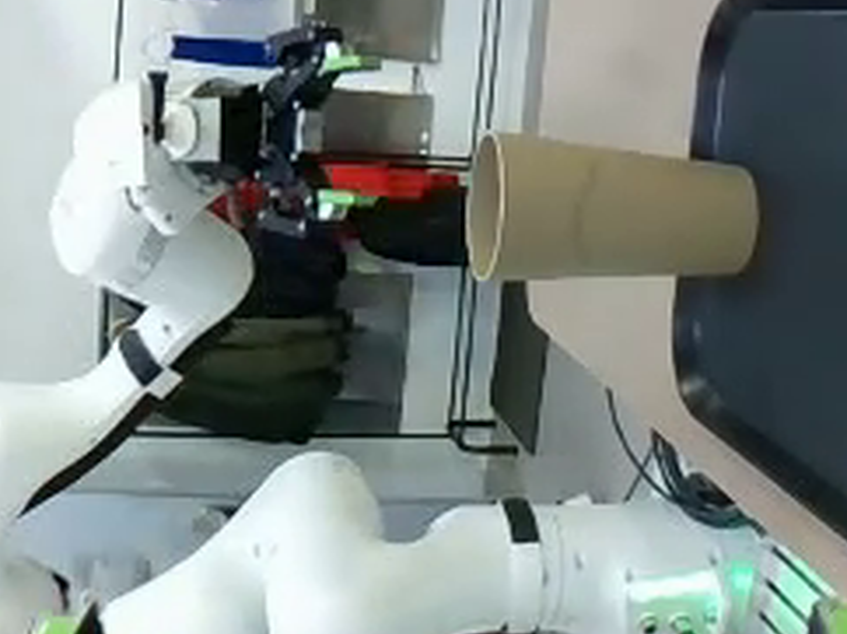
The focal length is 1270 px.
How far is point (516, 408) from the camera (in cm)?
443.5
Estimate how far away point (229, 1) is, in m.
4.214
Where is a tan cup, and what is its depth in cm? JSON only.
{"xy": [561, 208], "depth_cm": 68.1}
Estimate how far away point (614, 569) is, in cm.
102.8
